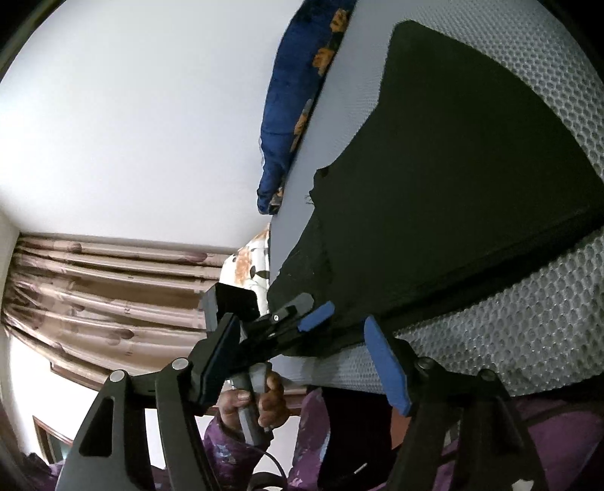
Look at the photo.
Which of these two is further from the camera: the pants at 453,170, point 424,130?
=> Point 424,130 sits farther back.
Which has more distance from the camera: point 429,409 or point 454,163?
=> Point 454,163 is the farther one.
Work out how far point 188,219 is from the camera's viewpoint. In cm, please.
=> It's roughly 108.6 cm from the lens.
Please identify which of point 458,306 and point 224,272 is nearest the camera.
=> The nearer one is point 458,306.
